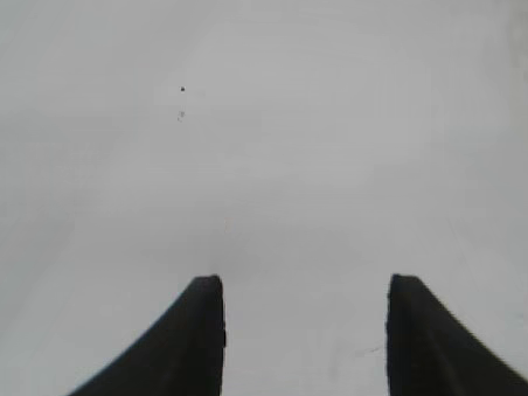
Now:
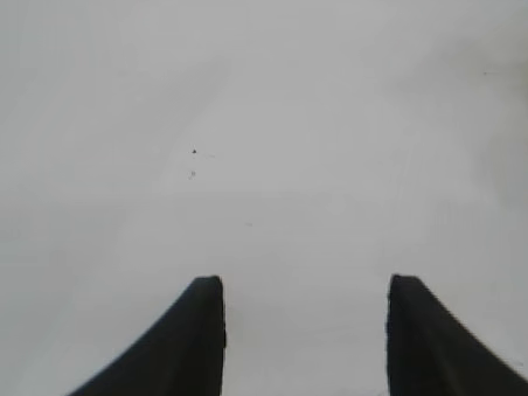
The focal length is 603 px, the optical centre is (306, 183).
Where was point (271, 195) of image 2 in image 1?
[266, 137]
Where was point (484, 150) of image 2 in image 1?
[494, 86]
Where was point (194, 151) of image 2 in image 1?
[182, 89]
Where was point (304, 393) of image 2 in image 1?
[302, 345]
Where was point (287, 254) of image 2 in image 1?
[284, 200]
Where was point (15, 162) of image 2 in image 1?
out of view
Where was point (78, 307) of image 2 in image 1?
[67, 257]
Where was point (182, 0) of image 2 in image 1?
out of view
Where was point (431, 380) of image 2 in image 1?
on the gripper
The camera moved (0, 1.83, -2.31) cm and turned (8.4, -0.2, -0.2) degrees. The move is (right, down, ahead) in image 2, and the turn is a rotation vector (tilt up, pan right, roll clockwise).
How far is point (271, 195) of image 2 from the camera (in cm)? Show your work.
Match in image 1: (266, 137)
Lens distortion: small
Without the rotation = (266, 137) rotated by (-8.4, 0.2, 0.2) degrees = (268, 225)
Shift in y = 225 − 195 = 30 px
Pixels from centre = 225 − 183 = 42 px
Depth = (focal length × move down − pixels from centre × move ahead) ÷ shift = (603 × 1.83 − 42 × (-2.31)) ÷ 30 = (1103.49 − (-97.02)) ÷ 30 = 1200.51 ÷ 30 = 40.0 cm
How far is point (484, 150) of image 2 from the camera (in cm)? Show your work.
Match in image 1: (494, 86)
Lens distortion: small
Without the rotation = (494, 86) rotated by (-8.4, 0.2, 0.2) degrees = (494, 176)
Shift in y = 176 − 150 = 26 px
Pixels from centre = 176 − 183 = -7 px
Depth = (focal length × move down − pixels from centre × move ahead) ÷ shift = (603 × 1.83 − (-7) × (-2.31)) ÷ 26 = (1103.49 − 16.17) ÷ 26 = 1087.32 ÷ 26 = 41.8 cm
